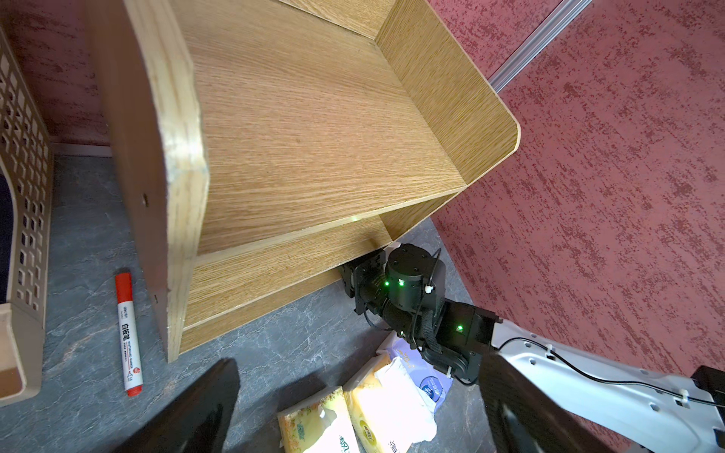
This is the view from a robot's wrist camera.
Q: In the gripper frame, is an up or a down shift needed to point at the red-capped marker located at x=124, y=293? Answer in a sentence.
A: In the gripper's own frame, the vertical direction toward the red-capped marker located at x=124, y=293 is down.
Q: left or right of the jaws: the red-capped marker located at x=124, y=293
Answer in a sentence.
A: To bring the tool in line with the red-capped marker, nudge it left.
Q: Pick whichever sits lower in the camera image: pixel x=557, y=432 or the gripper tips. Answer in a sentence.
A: In the camera image, pixel x=557, y=432 appears lower than the gripper tips.
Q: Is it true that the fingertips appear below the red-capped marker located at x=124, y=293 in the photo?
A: Yes.
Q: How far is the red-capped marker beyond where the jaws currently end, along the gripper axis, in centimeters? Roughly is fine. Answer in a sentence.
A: Ignoring sideways offset, the red-capped marker is ahead of the fingertips along the approach axis by 20 centimeters.
